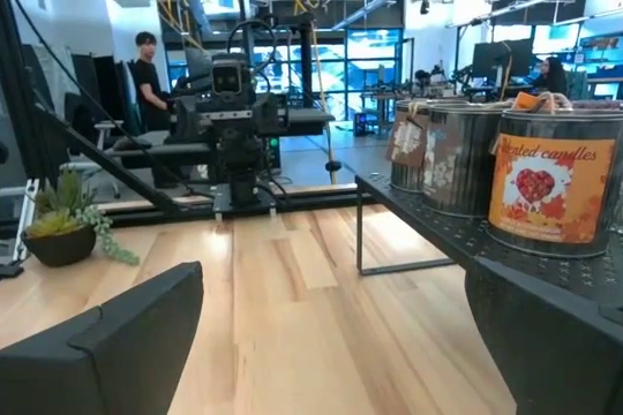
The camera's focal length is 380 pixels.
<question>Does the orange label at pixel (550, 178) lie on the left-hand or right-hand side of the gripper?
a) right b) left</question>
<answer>a</answer>
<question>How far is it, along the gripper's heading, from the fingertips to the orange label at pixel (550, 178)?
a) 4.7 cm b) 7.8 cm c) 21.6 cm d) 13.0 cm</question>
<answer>d</answer>
